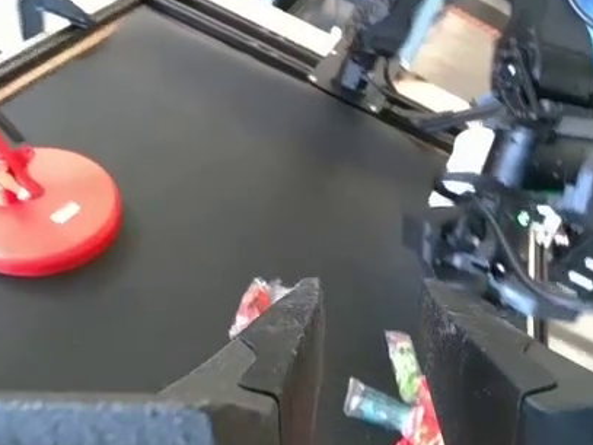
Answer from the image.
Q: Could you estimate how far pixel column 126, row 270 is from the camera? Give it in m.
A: 0.487 metres.
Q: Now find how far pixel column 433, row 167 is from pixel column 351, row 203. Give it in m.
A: 0.181 metres.
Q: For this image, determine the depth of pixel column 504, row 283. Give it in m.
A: 0.349 metres.
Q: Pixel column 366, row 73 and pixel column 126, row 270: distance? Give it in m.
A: 0.486 metres.
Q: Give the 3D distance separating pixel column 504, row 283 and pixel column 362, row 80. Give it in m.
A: 0.499 metres.
